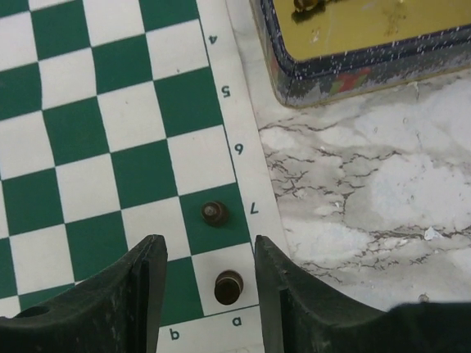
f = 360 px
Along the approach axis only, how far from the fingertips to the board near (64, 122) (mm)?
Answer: About 103mm, forward only.
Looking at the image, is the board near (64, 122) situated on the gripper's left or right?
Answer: Looks like left.
